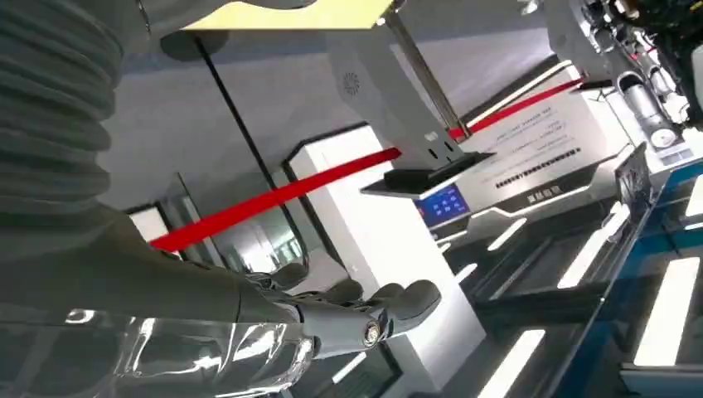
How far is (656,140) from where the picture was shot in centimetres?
157.9

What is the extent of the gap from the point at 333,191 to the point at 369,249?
681 mm

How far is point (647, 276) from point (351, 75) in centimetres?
372.0

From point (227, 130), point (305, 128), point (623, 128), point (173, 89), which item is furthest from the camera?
point (623, 128)

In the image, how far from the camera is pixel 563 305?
366.4cm

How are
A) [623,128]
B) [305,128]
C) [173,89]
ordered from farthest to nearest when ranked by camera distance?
1. [623,128]
2. [305,128]
3. [173,89]

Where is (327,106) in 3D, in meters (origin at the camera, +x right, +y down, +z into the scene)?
(-0.218, -0.828, 3.099)

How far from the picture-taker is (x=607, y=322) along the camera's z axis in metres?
2.77

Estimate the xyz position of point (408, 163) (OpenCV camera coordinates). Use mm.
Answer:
(212, -146, 1361)

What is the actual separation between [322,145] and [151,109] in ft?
6.54

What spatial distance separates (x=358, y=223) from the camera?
141.28 inches

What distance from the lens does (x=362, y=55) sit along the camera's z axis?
4.496ft

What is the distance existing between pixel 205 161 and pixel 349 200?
1431 mm

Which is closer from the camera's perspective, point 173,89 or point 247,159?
point 173,89

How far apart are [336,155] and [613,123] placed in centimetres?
524.4

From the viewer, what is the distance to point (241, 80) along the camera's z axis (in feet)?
6.67

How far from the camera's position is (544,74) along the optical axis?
21.095 ft

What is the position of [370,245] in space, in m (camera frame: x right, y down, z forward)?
(0.186, 0.425, 3.571)

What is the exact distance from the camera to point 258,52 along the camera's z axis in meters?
1.87

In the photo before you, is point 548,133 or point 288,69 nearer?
point 288,69

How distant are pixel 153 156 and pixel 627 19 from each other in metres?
2.67

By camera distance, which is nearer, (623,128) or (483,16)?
(483,16)

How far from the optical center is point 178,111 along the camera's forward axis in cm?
199.9
